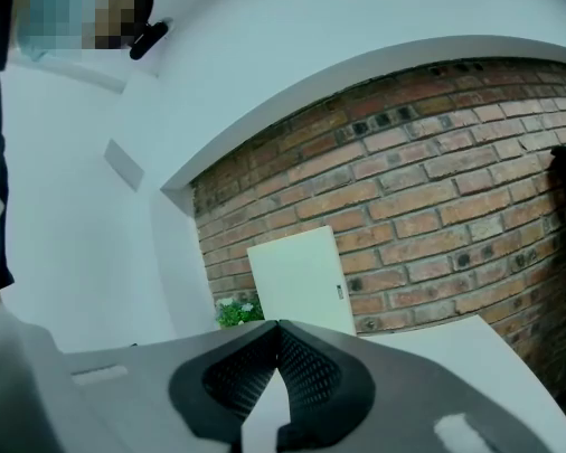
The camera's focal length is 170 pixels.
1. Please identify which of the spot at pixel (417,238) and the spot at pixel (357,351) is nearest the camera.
The spot at pixel (357,351)
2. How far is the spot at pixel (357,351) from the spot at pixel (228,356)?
58 millimetres
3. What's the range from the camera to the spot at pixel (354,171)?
423 millimetres
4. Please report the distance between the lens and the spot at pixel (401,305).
352 millimetres
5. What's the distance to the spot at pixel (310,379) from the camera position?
64 millimetres
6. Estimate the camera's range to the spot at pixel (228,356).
59 millimetres
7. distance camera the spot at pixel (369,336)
376 millimetres
